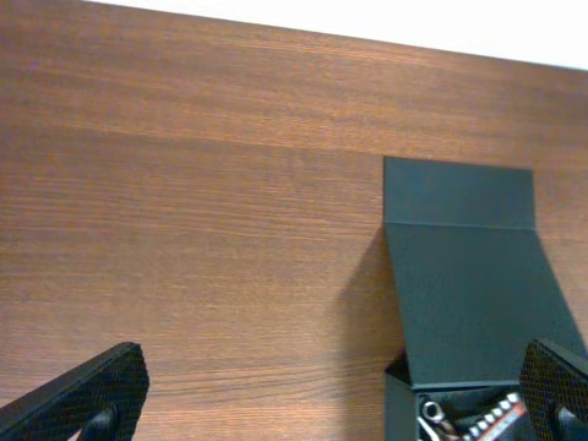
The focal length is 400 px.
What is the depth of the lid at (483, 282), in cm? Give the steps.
Physical span ≈ 25.4 cm
Endpoints: (464, 165), (501, 383)
Span in pixels = √((501 - 464)² + (383 - 165)²) = 221 px
Distance from the camera = focal length · physical span / span in pixels = 400 · 25.4 / 221 = 46.0 cm
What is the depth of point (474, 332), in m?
0.399
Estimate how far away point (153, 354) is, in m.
0.394
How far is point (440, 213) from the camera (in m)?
0.479
